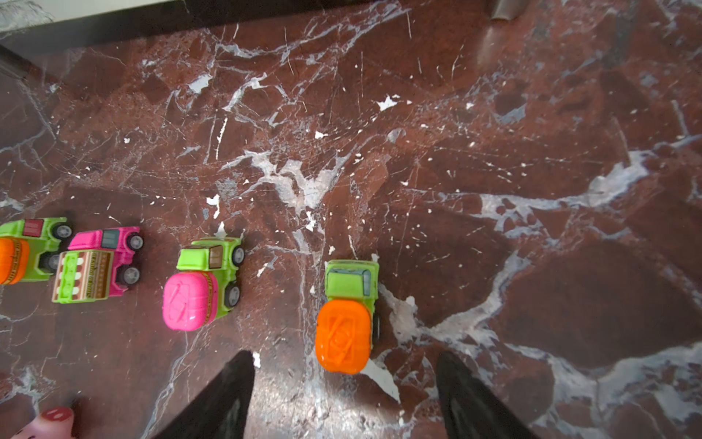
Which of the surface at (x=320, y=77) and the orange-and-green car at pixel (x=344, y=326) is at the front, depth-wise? The orange-and-green car at pixel (x=344, y=326) is nearer.
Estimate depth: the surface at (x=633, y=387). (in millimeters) I'd say 115 millimeters.
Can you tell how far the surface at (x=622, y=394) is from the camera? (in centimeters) Depth: 11.5 centimeters.
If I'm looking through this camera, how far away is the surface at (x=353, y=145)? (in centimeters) Estimated at 16.8 centimeters.
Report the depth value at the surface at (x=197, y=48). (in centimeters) Close to 21.6 centimeters.
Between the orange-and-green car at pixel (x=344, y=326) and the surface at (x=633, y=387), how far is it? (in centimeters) 13.7 centimeters or so.
